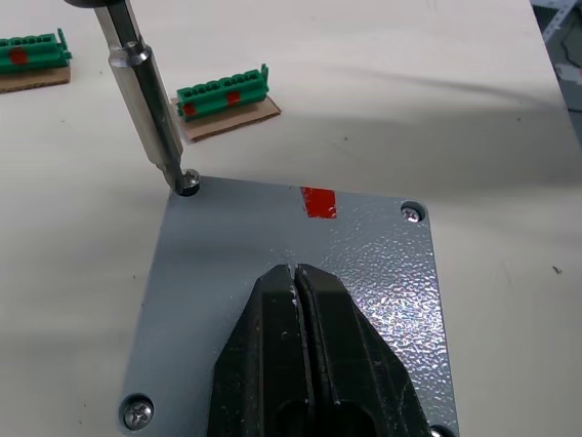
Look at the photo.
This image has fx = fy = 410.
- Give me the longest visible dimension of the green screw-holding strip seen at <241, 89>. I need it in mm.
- about 46 mm
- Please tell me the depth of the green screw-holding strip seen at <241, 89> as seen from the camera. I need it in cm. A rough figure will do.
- about 20 cm
